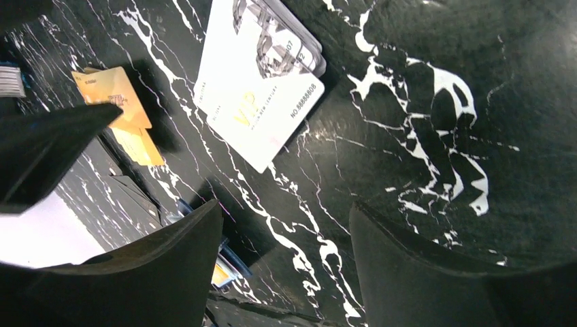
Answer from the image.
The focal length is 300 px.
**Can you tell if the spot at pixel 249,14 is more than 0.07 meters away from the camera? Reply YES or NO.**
YES

